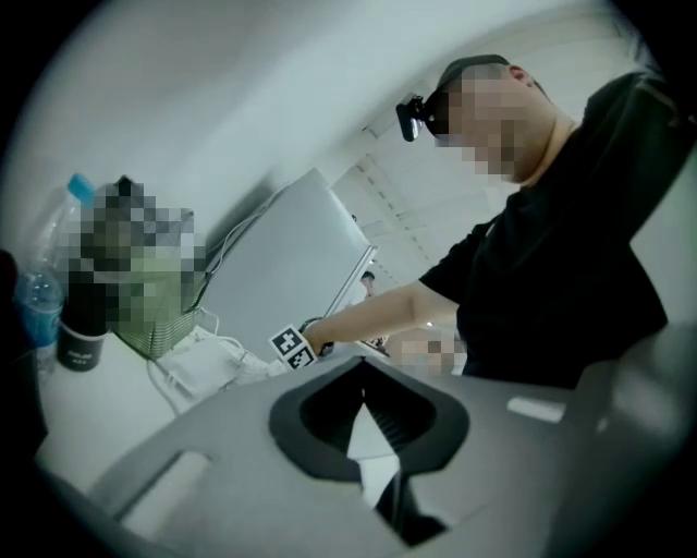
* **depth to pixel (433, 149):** 125.3 centimetres
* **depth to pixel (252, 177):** 45.4 centimetres
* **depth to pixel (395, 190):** 194.1 centimetres
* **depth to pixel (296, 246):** 59.5 centimetres
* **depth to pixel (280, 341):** 32.1 centimetres
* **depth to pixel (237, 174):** 36.2 centimetres
